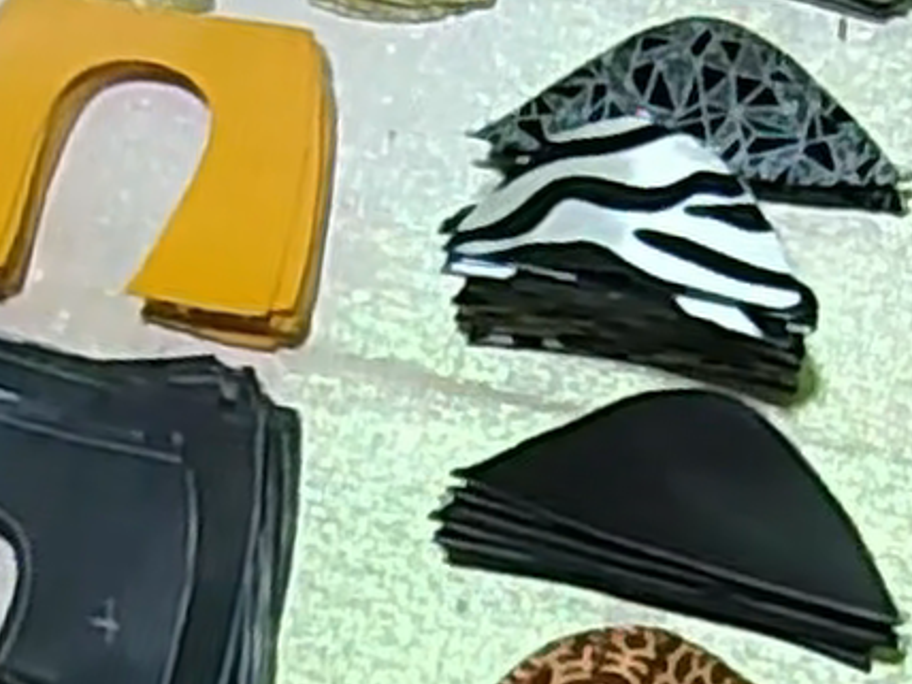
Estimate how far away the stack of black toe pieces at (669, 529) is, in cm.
53.6
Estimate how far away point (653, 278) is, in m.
0.522
